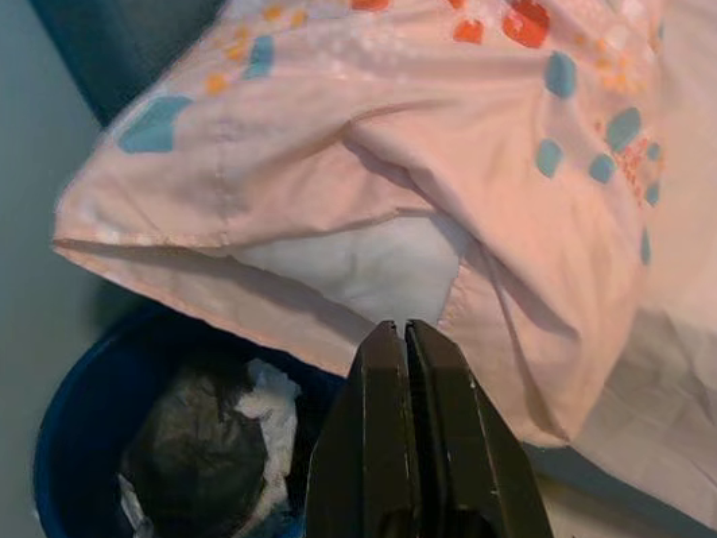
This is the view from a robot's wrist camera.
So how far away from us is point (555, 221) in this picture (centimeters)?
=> It's about 31.3 cm away.
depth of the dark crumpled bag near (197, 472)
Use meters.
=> Maybe 0.595 m.
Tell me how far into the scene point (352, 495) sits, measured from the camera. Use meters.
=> It's roughly 0.068 m from the lens.
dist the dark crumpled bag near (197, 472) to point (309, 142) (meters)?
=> approx 0.436 m
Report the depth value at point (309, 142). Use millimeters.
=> 309 mm.
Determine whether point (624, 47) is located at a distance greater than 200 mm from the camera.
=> Yes.
